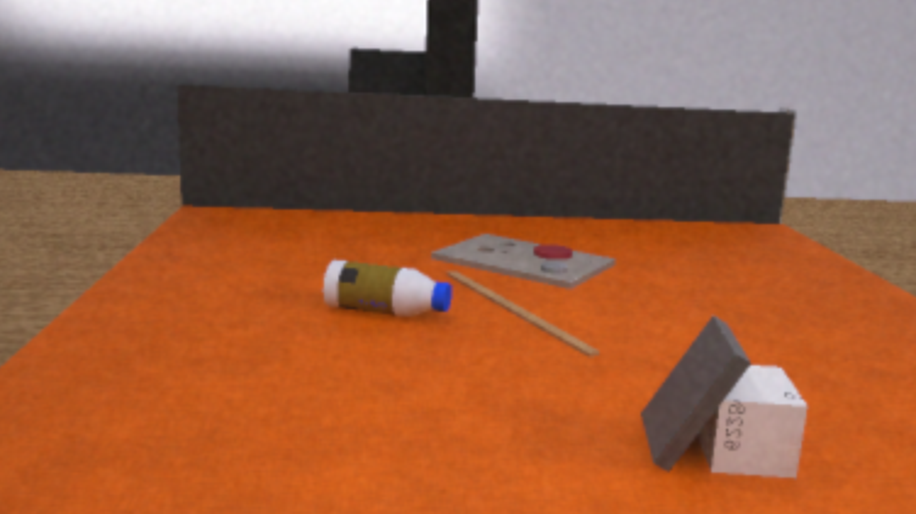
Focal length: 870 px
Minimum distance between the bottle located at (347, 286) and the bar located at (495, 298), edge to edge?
0.068 m

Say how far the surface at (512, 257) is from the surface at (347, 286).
0.291 m

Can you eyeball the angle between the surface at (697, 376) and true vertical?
29°

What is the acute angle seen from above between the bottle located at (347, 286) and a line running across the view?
16°

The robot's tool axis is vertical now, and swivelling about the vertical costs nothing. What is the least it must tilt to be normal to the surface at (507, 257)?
2°

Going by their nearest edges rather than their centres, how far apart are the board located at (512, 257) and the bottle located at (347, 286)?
0.171 m

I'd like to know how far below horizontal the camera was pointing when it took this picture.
15°

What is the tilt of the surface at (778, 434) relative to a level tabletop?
90°

